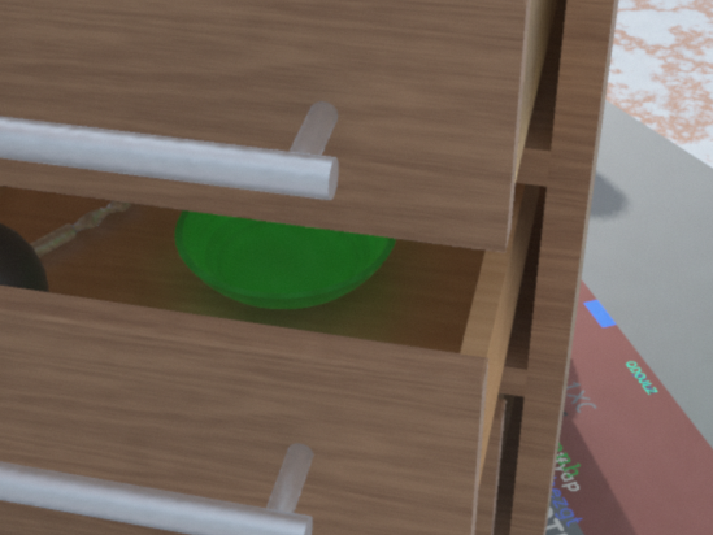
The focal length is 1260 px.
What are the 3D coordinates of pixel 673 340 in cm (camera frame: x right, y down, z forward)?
(19.7, 4.6, 78.4)

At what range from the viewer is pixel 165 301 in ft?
1.611

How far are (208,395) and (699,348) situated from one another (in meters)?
0.481

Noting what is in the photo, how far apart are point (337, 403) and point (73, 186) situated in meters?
0.104

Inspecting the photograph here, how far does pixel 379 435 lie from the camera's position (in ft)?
1.193

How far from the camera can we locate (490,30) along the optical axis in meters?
0.319

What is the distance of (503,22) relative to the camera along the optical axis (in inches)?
12.46

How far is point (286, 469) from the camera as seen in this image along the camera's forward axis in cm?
36.6

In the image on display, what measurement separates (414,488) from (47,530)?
259mm

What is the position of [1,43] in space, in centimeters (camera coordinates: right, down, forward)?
(-10.0, -6.3, 35.5)

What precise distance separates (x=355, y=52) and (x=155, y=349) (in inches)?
4.09

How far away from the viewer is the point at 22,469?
36.4 centimetres

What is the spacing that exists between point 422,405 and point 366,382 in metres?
0.017

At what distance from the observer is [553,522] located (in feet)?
2.196

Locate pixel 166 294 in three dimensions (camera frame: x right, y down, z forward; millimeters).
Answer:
(-74, 10, 495)

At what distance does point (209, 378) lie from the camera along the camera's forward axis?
1.198ft

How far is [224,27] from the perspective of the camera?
1.102 ft
